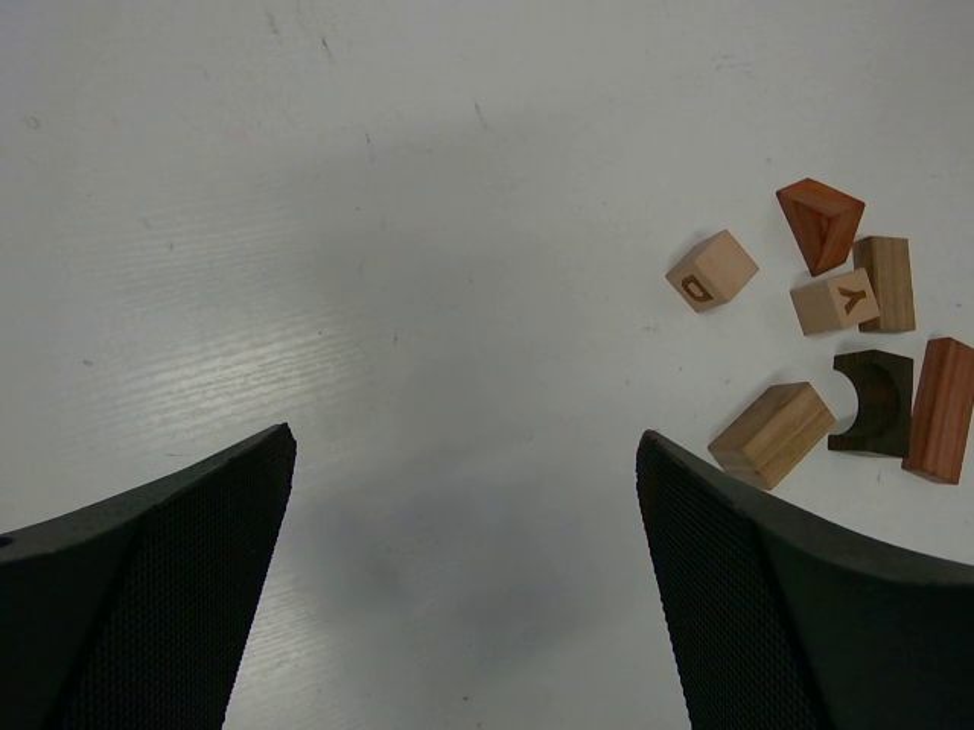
| true width of the tan cube at pixel 719,266 (cm) | 4.1 |
